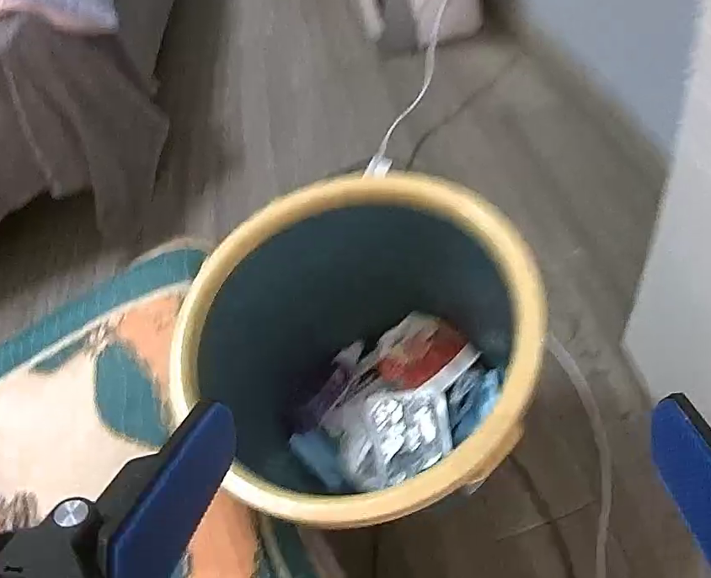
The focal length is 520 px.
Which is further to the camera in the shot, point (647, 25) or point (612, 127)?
point (612, 127)

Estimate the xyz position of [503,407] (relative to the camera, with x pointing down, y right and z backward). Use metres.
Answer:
(0.066, 0.080, -0.272)

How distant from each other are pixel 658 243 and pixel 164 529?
0.409 meters

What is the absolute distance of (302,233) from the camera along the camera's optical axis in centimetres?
42.3

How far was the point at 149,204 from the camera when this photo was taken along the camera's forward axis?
942 mm

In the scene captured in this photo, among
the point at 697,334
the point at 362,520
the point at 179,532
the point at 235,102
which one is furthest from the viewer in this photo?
the point at 235,102

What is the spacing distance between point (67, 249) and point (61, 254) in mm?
17

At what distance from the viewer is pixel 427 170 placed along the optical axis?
779 millimetres

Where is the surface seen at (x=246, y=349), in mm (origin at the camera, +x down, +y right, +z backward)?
(50, -92, -426)

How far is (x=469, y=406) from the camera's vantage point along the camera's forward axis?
47.4 cm

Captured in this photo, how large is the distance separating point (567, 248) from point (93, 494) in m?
0.601

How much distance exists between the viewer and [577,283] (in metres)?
0.597

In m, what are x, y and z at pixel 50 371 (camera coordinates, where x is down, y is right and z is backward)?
(0.082, -0.297, -0.434)

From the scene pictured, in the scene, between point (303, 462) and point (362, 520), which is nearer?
point (362, 520)

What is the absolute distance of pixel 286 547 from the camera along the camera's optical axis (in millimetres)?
325

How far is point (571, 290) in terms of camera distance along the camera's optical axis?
23.40 inches

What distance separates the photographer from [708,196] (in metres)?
0.275

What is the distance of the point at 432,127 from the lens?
0.839 meters

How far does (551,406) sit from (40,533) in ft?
1.755

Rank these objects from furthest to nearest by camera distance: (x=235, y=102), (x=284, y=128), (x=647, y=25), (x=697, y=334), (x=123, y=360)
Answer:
(x=235, y=102), (x=284, y=128), (x=647, y=25), (x=123, y=360), (x=697, y=334)

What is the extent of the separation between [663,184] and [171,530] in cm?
70.2

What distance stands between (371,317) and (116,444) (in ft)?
0.901

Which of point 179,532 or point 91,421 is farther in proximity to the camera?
point 91,421
